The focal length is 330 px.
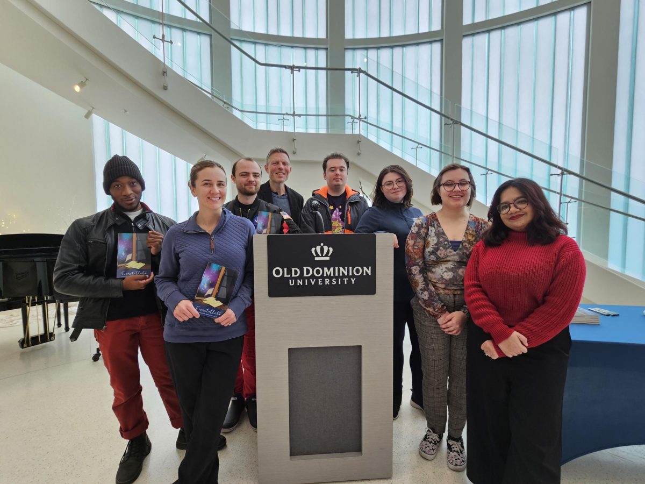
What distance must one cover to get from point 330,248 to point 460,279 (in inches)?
27.6

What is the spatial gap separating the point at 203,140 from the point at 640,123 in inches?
256

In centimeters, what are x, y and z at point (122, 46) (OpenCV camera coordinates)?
(-218, -213, 362)

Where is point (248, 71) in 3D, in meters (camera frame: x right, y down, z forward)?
(-1.14, -2.61, 5.08)

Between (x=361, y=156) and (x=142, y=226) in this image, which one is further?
(x=361, y=156)

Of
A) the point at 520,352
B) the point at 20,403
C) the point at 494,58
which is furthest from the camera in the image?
the point at 494,58

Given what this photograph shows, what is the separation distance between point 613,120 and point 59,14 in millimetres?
7428

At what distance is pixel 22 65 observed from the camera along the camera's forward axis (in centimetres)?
350

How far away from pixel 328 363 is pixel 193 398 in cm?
62

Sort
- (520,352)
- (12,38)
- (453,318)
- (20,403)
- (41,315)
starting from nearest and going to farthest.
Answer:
(520,352)
(453,318)
(20,403)
(12,38)
(41,315)

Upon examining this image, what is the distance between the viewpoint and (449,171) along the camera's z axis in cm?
173

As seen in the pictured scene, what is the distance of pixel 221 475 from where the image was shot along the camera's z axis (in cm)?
169

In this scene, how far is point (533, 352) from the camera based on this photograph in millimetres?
1321

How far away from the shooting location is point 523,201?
136 cm

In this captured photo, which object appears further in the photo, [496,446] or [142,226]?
[142,226]

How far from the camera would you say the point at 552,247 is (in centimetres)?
132

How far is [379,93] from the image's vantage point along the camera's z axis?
5.24m

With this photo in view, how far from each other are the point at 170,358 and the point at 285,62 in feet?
24.3

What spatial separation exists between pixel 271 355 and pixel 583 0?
7542mm

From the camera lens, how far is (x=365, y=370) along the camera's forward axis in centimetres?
156

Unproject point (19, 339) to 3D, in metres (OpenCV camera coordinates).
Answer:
(-3.49, 1.12, 3.82)

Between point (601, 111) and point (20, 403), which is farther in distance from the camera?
point (601, 111)

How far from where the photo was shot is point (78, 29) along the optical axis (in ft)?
10.7
